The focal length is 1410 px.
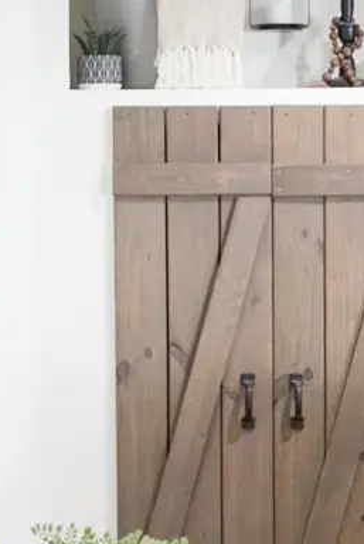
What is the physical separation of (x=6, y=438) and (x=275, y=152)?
4.07ft

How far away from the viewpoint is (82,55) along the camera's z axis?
13.1 ft

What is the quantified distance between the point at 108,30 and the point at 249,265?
80 cm

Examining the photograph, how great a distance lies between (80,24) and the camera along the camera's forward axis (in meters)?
4.20

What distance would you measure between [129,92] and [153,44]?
0.19 m

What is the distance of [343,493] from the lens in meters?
3.93

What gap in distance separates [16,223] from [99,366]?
0.81m

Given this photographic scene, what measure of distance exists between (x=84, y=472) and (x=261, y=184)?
95cm

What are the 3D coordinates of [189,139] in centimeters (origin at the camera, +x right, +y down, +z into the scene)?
(2, -37, 390)

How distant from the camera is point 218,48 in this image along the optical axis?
12.8 feet

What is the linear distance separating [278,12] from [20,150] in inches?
43.2

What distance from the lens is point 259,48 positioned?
14.0 feet

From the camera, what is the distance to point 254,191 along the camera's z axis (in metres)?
3.89

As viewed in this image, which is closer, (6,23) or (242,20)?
(6,23)

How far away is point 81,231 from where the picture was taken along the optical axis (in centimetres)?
393

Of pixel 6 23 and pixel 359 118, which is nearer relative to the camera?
pixel 6 23

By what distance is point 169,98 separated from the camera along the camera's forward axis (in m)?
3.92

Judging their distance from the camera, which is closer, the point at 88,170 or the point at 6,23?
the point at 6,23

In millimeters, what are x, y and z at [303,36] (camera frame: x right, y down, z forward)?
(366, -710, 4246)

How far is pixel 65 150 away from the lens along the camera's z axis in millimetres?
3927

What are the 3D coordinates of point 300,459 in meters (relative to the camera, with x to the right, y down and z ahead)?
(0.33, 0.53, 3.94)
